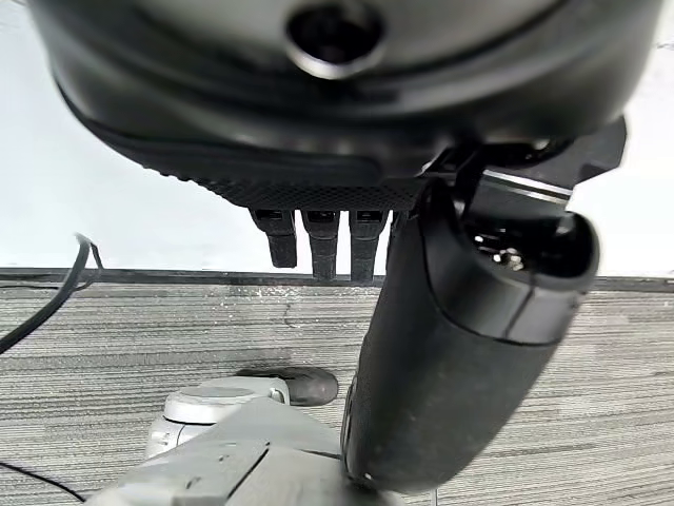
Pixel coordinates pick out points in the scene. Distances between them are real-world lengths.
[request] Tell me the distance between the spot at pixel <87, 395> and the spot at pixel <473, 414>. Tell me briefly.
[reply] Around 60.6 cm, point to point.
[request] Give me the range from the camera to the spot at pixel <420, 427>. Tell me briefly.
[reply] I'd estimate 6.9 cm.
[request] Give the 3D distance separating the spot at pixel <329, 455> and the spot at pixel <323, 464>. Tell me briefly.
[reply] ~1.2 cm
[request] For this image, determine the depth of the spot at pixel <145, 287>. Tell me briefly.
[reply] The spot at pixel <145, 287> sits about 50.3 cm away.
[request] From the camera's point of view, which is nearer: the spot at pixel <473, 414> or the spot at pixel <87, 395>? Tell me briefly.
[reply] Going with the spot at pixel <473, 414>.
